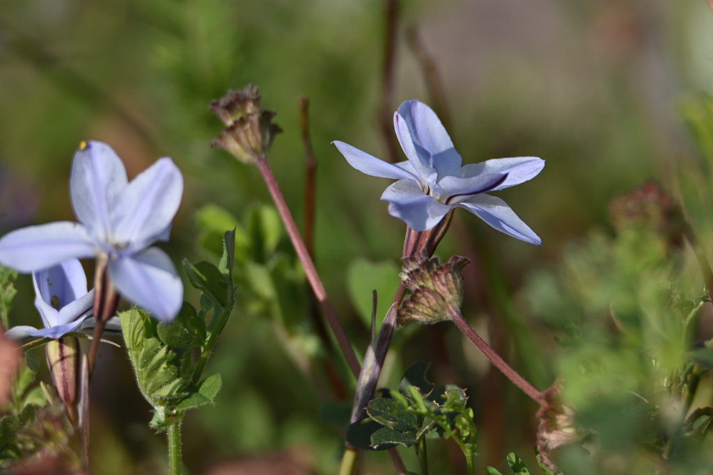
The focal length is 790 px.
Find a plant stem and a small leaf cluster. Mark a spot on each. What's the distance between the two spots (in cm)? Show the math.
Plant stem: pixel (308, 265), depth ≈ 11.6 cm
Small leaf cluster: pixel (179, 340), depth ≈ 10.3 cm
Gap in the image plane ≈ 1.8 cm
Depth gap = 11.6 − 10.3 = 1.3 cm
Total distance = √(gap in the image plane² + depth gap²) = √(1.8² + 1.3²) = 2.2 cm
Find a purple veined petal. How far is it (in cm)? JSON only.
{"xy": [96, 186], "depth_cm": 9.8}
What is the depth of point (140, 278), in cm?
9.1
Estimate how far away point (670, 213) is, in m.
0.133
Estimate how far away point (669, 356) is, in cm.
8.9
